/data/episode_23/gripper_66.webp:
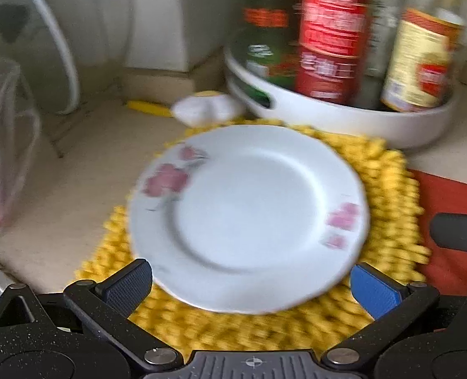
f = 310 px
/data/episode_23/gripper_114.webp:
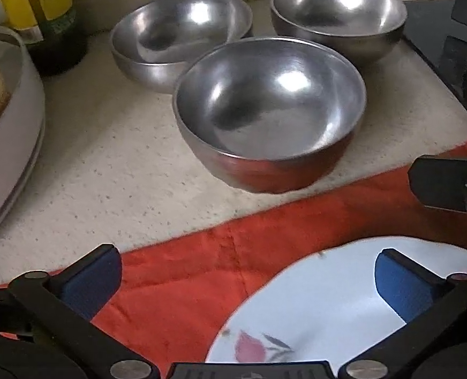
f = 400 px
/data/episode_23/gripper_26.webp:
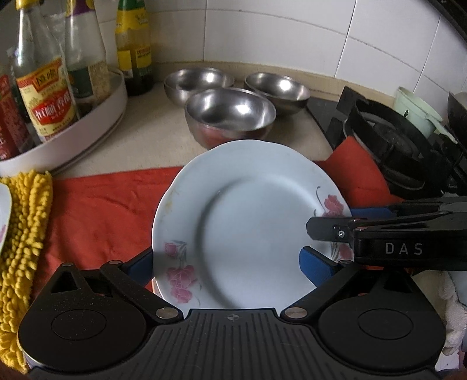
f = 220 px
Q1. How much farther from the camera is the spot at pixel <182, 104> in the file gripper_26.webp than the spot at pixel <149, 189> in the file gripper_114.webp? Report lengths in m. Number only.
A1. 0.044

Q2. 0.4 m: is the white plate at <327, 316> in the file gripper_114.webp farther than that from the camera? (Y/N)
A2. N.

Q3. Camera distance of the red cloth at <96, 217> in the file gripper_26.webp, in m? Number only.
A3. 0.203

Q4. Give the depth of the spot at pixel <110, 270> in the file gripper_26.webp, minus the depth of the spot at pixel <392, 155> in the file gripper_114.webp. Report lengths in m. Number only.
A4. -0.176

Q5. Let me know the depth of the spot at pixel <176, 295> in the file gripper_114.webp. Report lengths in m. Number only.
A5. 0.212

